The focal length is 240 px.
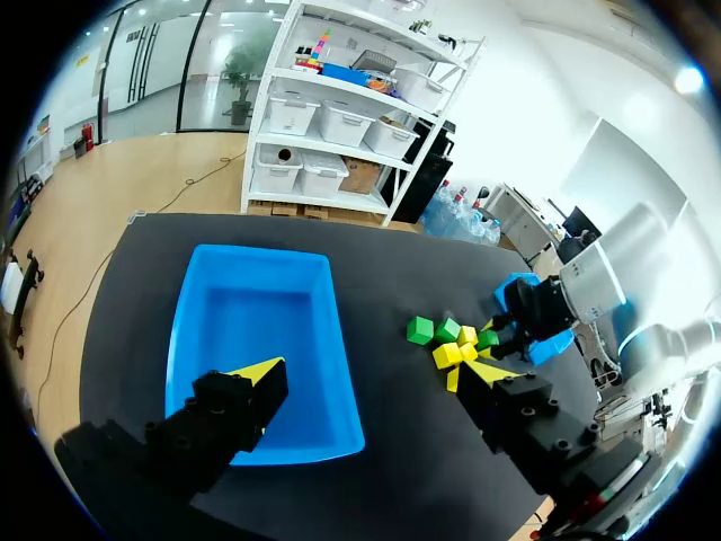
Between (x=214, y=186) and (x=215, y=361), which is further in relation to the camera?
(x=214, y=186)

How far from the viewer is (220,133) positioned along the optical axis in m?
1.98

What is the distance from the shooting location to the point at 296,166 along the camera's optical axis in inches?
50.09

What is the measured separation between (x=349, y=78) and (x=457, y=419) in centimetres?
153.5

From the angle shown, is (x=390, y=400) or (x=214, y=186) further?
(x=214, y=186)

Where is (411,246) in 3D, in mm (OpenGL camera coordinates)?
(90, 66, -526)

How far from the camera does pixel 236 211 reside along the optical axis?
1342 millimetres

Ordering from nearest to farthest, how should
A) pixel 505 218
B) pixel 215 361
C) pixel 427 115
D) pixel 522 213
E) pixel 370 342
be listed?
pixel 215 361 < pixel 370 342 < pixel 427 115 < pixel 522 213 < pixel 505 218

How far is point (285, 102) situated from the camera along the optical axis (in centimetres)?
97.3

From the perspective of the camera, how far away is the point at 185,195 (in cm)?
122.5

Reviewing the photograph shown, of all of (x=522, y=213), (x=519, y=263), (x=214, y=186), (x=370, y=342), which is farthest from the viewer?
(x=522, y=213)

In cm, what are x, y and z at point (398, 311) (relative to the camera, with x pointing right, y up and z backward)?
(4.3, -5.8, -38.2)

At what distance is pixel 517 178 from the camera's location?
2.49m

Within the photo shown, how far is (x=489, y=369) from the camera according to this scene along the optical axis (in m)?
0.09

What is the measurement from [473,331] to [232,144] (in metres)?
2.65

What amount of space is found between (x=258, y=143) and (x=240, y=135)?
4.935 feet

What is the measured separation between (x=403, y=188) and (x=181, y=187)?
1.70m

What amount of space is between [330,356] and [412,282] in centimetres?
25.3

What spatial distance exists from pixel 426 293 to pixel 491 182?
2.71m

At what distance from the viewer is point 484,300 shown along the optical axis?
50.8 cm

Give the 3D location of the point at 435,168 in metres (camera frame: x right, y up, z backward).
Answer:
(0.498, 0.837, -1.675)

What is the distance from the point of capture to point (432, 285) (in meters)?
0.46

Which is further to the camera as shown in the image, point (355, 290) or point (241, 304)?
point (355, 290)
